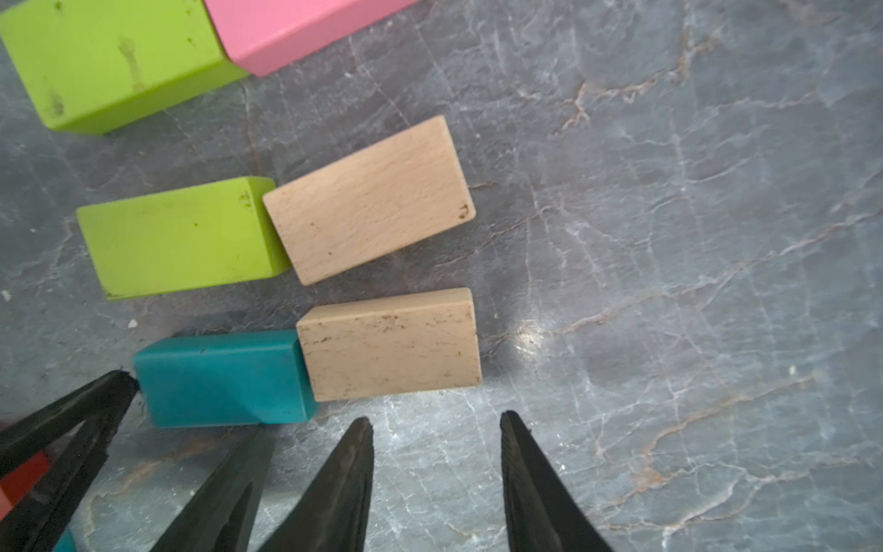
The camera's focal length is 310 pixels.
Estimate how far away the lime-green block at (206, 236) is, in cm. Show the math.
Real size ≈ 6.2 cm
Edge pixels: (91, 257), (272, 224)
Size in the image = √((272 - 91)² + (257 - 224)²) = 184 px
Depth = focal length × real size / size in the image = 310 × 6.2 / 184 = 10.4 cm
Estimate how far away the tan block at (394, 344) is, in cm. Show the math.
Real size ≈ 6.0 cm
Edge pixels: (304, 355), (476, 335)
Size in the image = √((476 - 304)² + (355 - 335)²) = 173 px
Depth = focal length × real size / size in the image = 310 × 6.0 / 173 = 10.8 cm
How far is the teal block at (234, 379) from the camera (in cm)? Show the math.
Real size ≈ 6.3 cm
Edge pixels: (140, 386), (307, 375)
Size in the image = √((307 - 140)² + (386 - 375)²) = 167 px
Depth = focal length × real size / size in the image = 310 × 6.3 / 167 = 11.7 cm
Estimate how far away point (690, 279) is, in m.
0.106
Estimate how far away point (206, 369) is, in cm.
11.1
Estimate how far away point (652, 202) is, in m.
0.101
